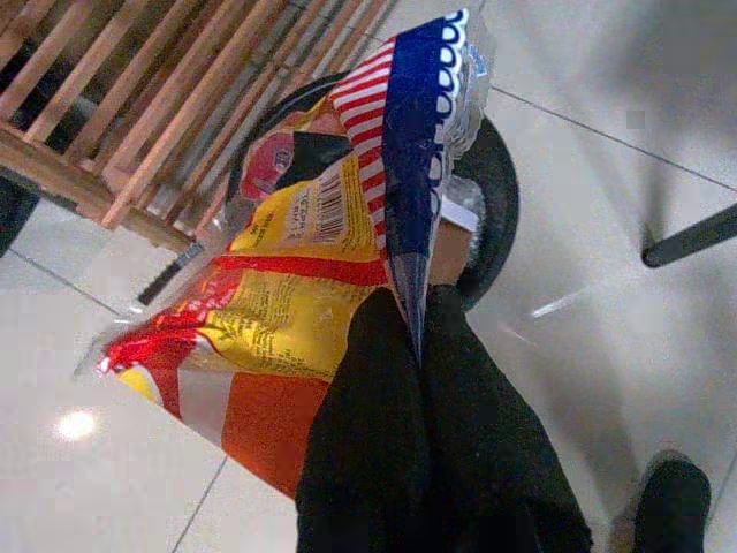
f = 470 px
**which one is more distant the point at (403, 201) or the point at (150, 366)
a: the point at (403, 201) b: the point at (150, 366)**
b

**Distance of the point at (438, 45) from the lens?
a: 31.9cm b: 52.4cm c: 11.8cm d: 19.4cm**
c

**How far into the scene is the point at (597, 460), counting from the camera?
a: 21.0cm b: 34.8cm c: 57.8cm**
c

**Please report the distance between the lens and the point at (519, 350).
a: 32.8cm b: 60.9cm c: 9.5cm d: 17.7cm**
b

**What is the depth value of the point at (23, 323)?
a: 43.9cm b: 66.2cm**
b

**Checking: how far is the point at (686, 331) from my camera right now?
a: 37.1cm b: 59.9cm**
b

